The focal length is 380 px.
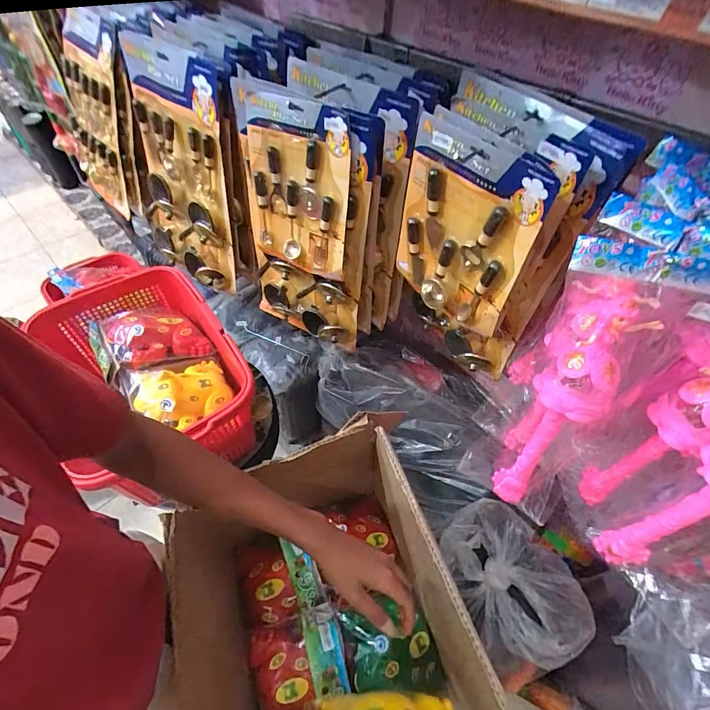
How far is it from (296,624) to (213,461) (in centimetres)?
37.4

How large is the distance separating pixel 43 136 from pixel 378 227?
2.35 metres

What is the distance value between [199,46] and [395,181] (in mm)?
454

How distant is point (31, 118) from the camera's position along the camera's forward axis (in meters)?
2.03

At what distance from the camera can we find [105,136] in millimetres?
944

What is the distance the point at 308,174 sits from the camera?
63.4 cm

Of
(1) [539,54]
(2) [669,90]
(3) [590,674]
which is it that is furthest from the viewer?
(3) [590,674]

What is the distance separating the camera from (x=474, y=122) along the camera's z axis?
1.615 feet

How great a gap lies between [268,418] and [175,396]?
0.733 ft

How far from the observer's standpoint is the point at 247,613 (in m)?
0.62

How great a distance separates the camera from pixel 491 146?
44.5 centimetres

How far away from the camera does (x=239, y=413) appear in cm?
60.9

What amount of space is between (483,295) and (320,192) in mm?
317

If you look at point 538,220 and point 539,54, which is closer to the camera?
point 538,220

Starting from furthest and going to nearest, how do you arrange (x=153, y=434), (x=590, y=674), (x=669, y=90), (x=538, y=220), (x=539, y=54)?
(x=590, y=674), (x=539, y=54), (x=669, y=90), (x=538, y=220), (x=153, y=434)

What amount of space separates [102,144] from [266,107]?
0.60m

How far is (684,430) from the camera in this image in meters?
0.42

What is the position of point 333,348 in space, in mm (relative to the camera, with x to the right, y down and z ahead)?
(-63, -18, 1107)

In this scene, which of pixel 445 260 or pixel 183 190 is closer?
pixel 445 260

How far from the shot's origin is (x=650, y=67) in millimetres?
480

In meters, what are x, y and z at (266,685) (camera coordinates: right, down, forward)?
(-0.129, 0.478, 0.555)

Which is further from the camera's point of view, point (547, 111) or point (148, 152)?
point (148, 152)

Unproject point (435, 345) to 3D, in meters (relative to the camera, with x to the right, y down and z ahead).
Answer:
(0.243, -0.029, 1.157)
